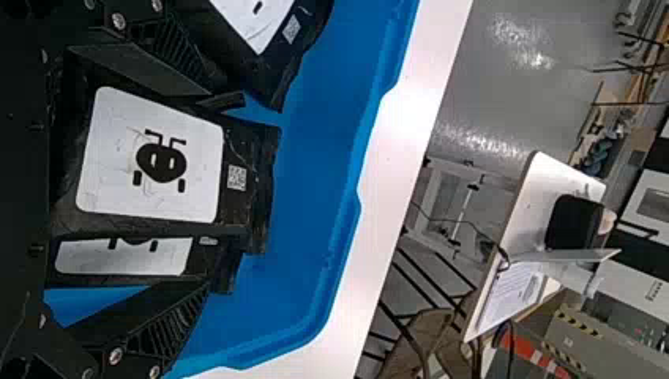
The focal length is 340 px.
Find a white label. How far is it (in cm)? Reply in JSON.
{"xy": [152, 169], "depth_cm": 16.5}
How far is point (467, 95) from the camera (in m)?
1.979
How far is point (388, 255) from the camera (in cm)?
45.4
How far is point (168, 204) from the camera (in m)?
0.170
